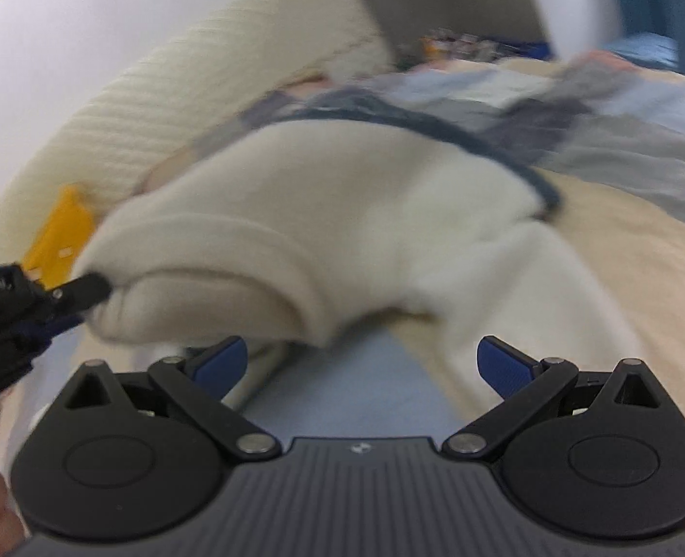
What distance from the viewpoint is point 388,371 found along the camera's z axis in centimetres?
25.3

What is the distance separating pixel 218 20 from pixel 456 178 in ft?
3.592

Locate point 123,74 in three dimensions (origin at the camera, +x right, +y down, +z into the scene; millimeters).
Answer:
(-725, -639, 865)

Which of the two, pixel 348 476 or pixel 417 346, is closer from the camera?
pixel 348 476

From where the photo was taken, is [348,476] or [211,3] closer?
[348,476]

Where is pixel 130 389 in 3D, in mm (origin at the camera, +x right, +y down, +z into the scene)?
(-55, 29, 78)

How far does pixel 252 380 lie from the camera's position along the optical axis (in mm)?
303

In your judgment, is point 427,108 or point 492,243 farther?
point 427,108

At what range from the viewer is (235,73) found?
0.978m

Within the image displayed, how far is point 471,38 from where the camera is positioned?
3.715 feet

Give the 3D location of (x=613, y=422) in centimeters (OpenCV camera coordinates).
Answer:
(5.3, 3.0, 5.2)

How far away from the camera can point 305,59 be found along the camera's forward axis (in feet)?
3.359

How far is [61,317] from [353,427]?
0.621 ft

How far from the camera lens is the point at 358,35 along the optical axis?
1047 mm

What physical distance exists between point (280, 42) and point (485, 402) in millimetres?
1188

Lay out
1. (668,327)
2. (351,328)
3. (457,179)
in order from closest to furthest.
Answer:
1. (668,327)
2. (457,179)
3. (351,328)

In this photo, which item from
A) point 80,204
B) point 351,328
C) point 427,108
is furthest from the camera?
point 80,204

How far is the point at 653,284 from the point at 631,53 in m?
1.185

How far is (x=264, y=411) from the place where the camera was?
0.280m

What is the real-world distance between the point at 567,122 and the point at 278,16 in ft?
3.394

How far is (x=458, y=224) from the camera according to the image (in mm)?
247

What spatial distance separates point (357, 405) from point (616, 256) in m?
0.213

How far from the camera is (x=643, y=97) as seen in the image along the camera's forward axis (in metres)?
0.288
